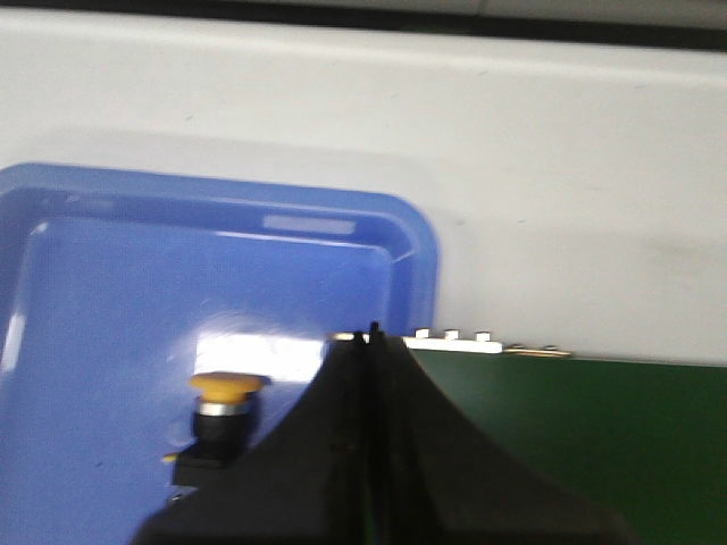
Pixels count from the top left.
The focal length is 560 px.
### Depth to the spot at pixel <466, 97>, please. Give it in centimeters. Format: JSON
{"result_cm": 33.6}

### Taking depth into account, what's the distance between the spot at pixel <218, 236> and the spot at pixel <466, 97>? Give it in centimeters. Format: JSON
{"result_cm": 16.8}

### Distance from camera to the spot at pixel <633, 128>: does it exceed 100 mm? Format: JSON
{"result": true}

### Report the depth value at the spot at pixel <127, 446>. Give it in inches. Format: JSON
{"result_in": 12.0}

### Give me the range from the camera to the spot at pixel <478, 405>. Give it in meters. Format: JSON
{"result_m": 0.245}

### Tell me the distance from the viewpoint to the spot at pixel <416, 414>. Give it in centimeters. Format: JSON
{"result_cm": 8.3}

